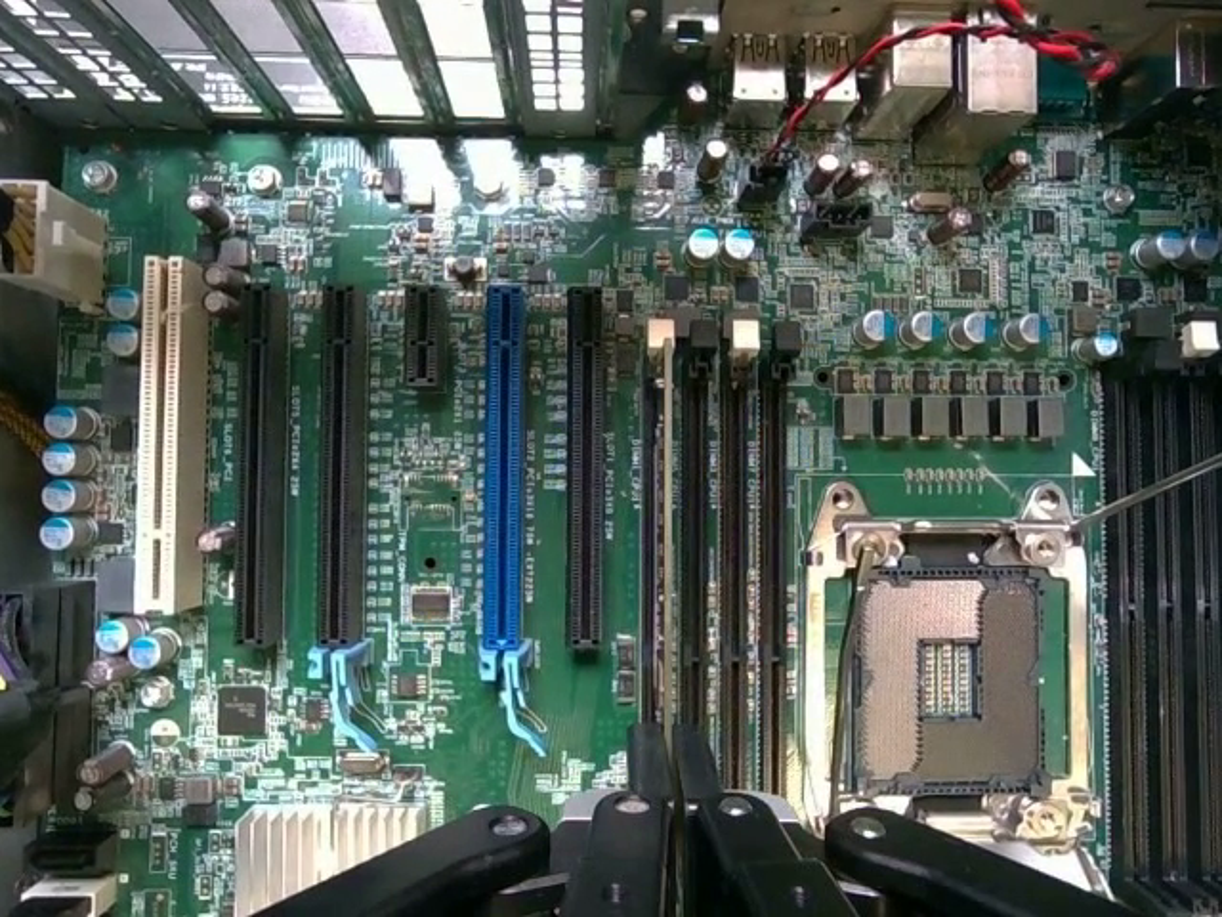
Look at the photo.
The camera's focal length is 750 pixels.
Prompt: Moving the ram toward the square chip socket: is that a move to the left or to the right in this view?
Response: right

Prompt: Estimate the width of the square chip socket: is it above 0.1 meters? Answer yes or no.
Response: no

